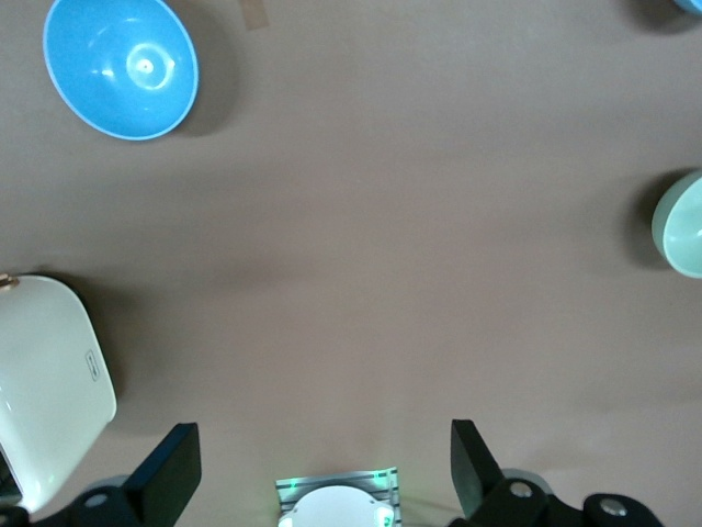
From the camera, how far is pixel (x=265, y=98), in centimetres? 45.6
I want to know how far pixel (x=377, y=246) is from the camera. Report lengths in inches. 20.7
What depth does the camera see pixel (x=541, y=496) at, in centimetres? 10.1
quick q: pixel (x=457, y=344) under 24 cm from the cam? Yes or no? No
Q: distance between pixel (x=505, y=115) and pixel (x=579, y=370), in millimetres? 383
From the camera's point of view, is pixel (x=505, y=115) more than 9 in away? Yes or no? Yes
